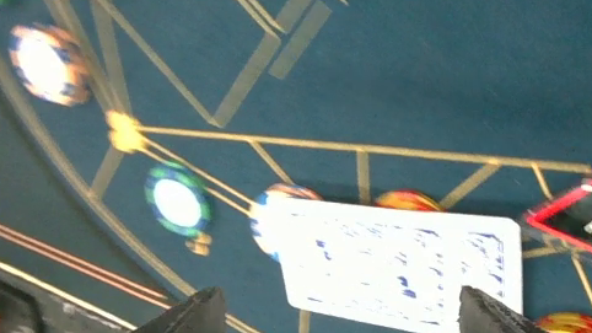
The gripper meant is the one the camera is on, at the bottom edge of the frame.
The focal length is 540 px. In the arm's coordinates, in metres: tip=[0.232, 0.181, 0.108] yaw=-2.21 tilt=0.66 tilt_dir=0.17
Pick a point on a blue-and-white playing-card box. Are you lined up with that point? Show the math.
Blue-and-white playing-card box: pixel (380, 264)
Where the gripper would land, going straight down: (443, 229)
Gap right in the picture ≈ -0.029 m
Gap up in the picture ≈ -0.024 m
Picture right, in the arm's axes = (cos(yaw), sin(yaw)) = (cos(-2.21), sin(-2.21)) = (-0.597, -0.803)
Picture up, in the arm's axes = (-sin(yaw), cos(yaw)) = (0.803, -0.597)
Move = gap right * picture right + gap up * picture up = -0.029 * (-0.597, -0.803) + (-0.024) * (0.803, -0.597) = (-0.002, 0.038) m
Goal = tip + move = (0.232, 0.181) + (-0.002, 0.038) = (0.230, 0.219) m
Distance to move = sqrt((-0.002)^2 + 0.038^2) = 0.038 m
Lined up (within 0.02 m)? 0.038 >= 0.02, so no
